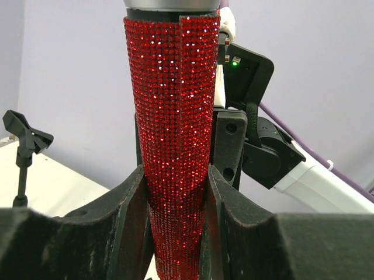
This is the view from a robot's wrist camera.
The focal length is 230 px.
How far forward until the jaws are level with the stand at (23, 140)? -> 0.15 m
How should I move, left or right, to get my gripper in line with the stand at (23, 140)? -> Left
